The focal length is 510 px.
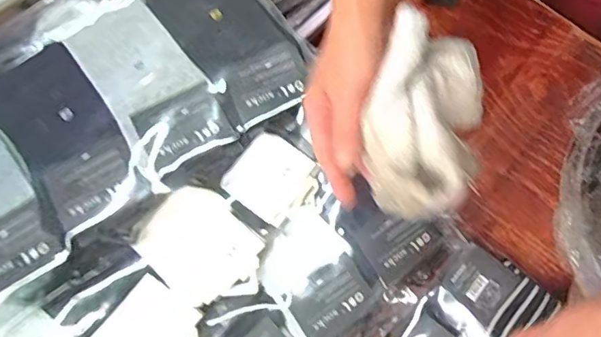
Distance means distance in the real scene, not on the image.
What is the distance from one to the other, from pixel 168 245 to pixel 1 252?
12.4 cm

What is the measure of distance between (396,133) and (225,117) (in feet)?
0.62

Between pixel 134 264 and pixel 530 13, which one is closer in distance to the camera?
pixel 134 264

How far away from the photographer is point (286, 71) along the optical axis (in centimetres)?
47.1

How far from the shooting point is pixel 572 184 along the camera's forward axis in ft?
1.44

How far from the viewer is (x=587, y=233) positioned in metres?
0.41

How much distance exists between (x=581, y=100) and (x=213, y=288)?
39.5 cm

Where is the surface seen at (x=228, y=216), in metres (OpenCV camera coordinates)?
(-0.060, 0.042, 0.491)

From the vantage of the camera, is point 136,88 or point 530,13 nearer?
point 136,88

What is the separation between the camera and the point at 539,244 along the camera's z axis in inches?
20.64

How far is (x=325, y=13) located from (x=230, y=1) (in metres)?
0.12

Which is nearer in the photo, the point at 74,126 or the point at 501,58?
the point at 74,126

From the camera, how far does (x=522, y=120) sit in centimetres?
56.1

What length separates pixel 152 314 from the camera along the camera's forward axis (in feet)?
1.58

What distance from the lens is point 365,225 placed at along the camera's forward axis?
49.5cm

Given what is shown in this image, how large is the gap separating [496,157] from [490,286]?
148 mm

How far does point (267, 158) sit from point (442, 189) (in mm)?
206

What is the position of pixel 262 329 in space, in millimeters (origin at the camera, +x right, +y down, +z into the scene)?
(-29, 144, 495)

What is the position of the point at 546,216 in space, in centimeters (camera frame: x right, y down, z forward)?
(27.0, 5.4, 53.1)

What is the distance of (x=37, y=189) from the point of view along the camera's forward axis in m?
0.49

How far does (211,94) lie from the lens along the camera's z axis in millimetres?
476
